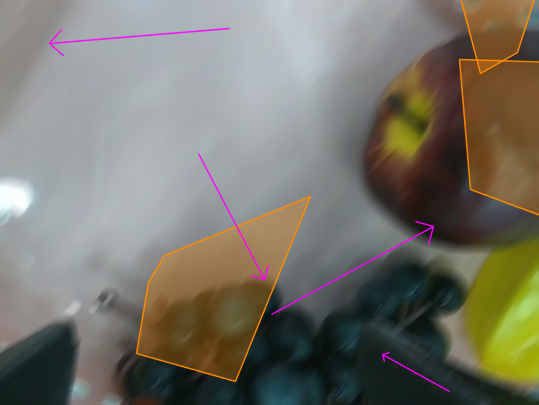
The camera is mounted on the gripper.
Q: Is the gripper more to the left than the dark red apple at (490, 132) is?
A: yes
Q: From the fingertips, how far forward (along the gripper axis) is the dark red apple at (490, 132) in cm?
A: 4.1 cm forward.
